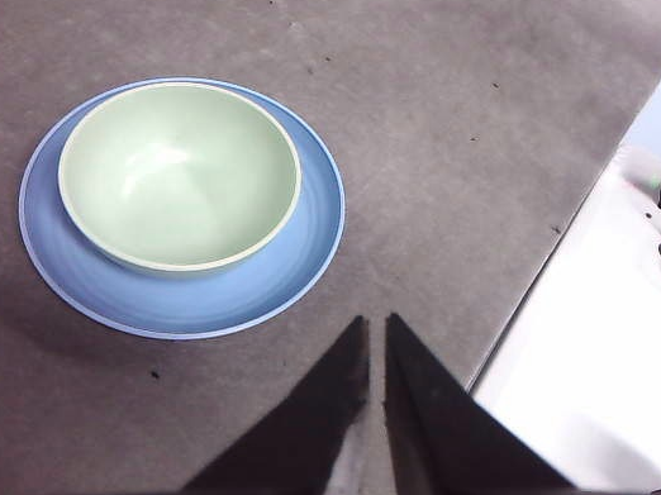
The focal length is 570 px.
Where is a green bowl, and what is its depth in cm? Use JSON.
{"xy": [181, 174], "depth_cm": 40.6}
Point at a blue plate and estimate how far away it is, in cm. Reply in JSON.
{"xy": [218, 304], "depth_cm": 36.5}
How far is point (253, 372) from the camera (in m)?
0.35
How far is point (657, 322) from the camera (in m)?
0.45
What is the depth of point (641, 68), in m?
0.64
